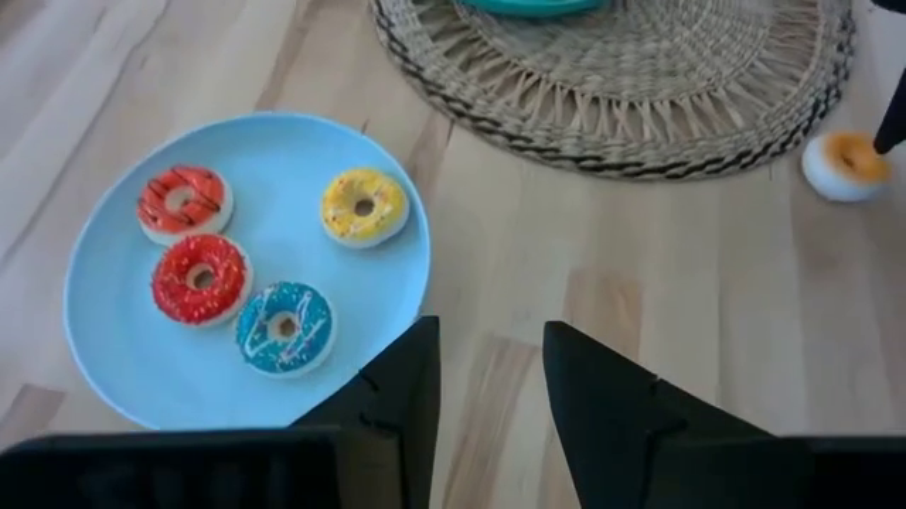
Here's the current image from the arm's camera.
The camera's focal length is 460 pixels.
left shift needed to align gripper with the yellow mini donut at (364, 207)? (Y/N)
Y
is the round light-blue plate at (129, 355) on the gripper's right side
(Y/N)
N
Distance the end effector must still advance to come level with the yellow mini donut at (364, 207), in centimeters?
Approximately 17.8 centimeters
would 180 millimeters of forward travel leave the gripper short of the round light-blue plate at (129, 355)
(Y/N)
N
